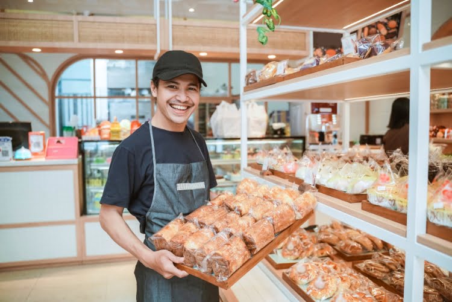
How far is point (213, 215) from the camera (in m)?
1.353
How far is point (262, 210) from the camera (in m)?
1.356
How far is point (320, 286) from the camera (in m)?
1.515
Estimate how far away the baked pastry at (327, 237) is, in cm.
219.3
